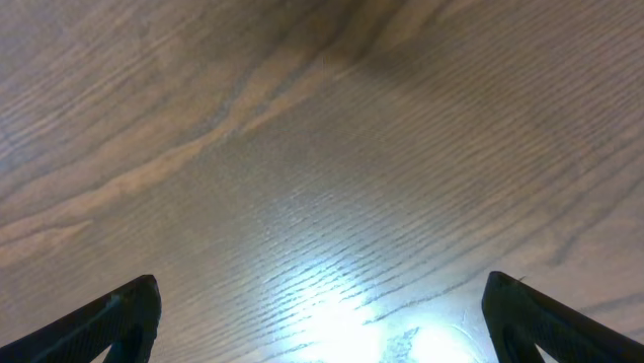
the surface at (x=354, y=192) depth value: 22.9 centimetres.
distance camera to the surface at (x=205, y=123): 23.5 centimetres.
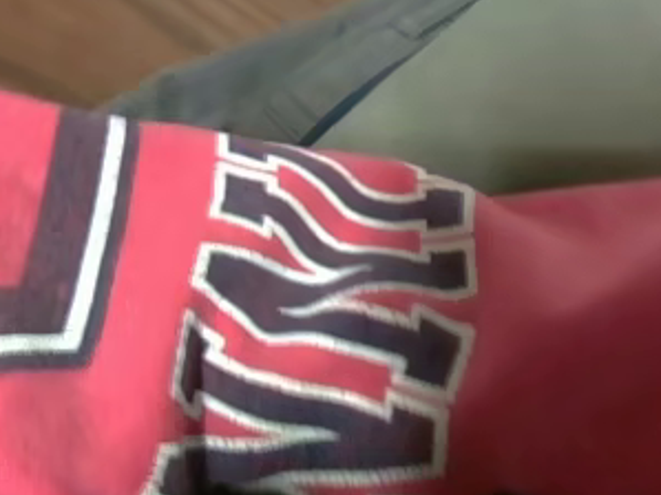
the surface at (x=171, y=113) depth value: 24.1 centimetres.
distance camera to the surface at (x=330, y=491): 8.2 centimetres.
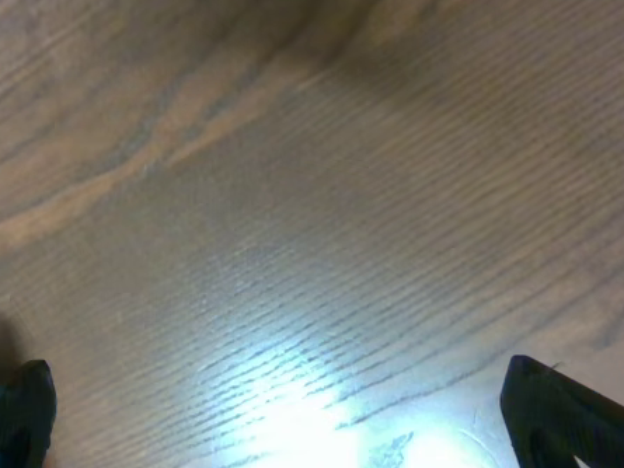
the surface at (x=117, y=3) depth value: 22.0 centimetres.
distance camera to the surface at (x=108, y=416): 24.6 centimetres.
